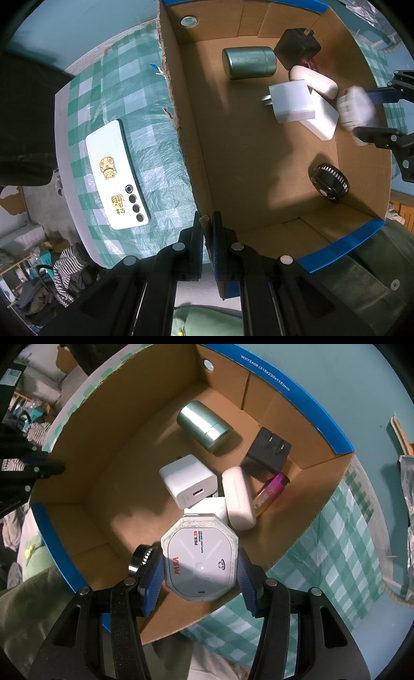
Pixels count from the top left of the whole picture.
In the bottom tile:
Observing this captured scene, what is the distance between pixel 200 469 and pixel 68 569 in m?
0.190

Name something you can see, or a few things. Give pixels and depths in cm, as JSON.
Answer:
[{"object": "white charger", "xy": [187, 481], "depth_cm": 16.0}, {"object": "pink lighter", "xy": [271, 491], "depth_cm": 19.0}, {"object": "cardboard box", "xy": [85, 452], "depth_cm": 16.4}, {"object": "green tin", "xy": [204, 427], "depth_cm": 16.3}, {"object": "black plug", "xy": [269, 452], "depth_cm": 13.5}, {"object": "white case", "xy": [238, 499], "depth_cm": 16.3}]

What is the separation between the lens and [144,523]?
0.219 metres

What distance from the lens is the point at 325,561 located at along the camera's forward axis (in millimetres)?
197

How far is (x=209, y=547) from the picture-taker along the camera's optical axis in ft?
0.348

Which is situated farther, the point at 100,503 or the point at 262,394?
the point at 100,503

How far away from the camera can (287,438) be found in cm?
16.6

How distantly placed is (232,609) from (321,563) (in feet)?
0.543

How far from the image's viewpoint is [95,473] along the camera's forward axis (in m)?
0.212

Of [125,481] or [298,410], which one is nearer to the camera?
[298,410]

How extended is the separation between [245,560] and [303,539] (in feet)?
0.533

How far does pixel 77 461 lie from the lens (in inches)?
6.40

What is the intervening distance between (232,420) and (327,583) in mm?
319

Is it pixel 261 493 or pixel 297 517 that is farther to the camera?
pixel 261 493

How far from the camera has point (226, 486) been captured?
17.3 centimetres

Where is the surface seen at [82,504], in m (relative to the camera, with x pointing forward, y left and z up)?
(0.229, 0.210, 0.011)

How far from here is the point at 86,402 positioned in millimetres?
106

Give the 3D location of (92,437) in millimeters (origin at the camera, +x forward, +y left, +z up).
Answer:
(154, 139, 95)
